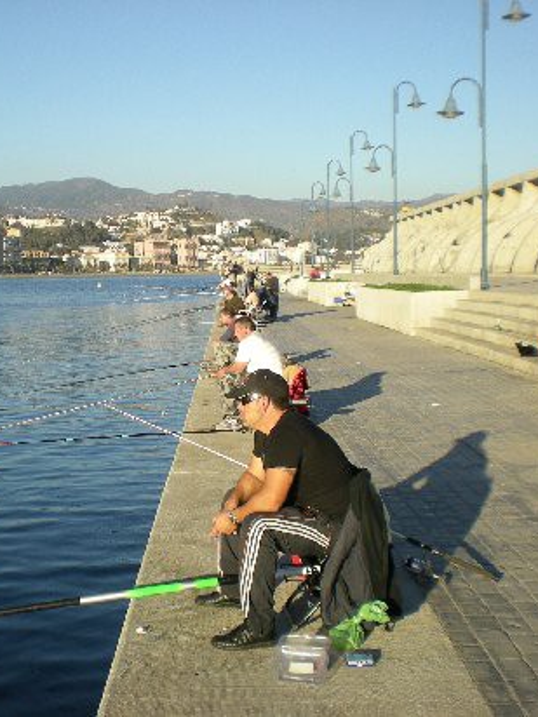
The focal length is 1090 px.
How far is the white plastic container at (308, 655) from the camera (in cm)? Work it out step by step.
Edges: (278, 656), (338, 656)
Actual span ≈ 25.1 cm
Apparent span = 338 - 278 = 60 px
Depth = focal length × actual span / apparent span = 1090 × 25.1 / 60 = 456.0 cm
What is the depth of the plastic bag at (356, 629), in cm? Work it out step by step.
Edges: (333, 647), (387, 605)
Actual span ≈ 30.8 cm
Apparent span = √((387 - 333)² + (647 - 605)²) = 68 px
Depth = focal length × actual span / apparent span = 1090 × 30.8 / 68 = 493.7 cm
